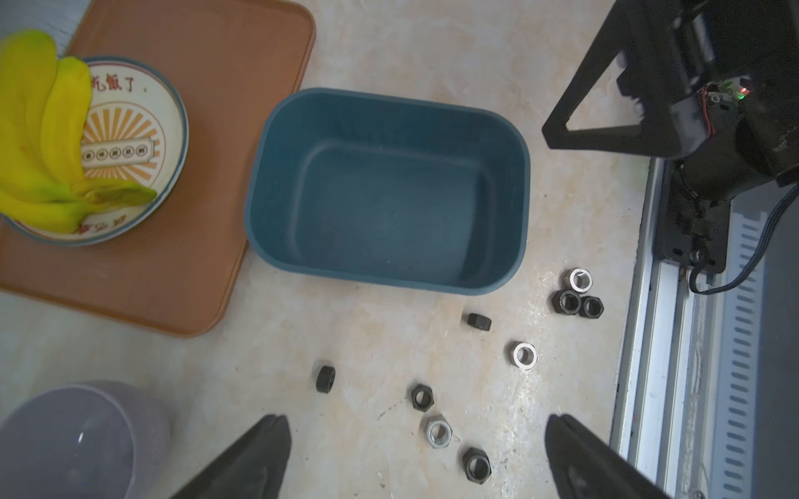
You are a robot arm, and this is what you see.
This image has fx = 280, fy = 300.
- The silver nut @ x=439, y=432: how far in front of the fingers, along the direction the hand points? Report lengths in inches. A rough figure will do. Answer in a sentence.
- Depth-wise, along the approach, the silver nut @ x=439, y=432 lies in front of the fingers by 4 in.
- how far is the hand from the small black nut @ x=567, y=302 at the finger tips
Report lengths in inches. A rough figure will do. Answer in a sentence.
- The small black nut @ x=567, y=302 sits 10 in from the gripper's fingertips.
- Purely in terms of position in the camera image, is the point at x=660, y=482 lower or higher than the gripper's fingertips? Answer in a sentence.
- In the camera image, the point at x=660, y=482 appears lower than the gripper's fingertips.
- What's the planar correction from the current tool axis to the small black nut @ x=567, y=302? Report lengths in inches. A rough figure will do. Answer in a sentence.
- In the tool frame, pointing the fingers straight at the small black nut @ x=567, y=302 calls for a shift of 7 in to the right and 3 in down.
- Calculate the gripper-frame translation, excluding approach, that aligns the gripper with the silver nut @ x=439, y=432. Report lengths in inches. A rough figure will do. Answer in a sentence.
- The sideways and vertical offset from the gripper's axis to the silver nut @ x=439, y=432 is 1 in to the right and 7 in down.
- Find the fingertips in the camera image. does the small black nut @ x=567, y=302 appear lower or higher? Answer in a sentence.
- The small black nut @ x=567, y=302 is higher in the camera image.
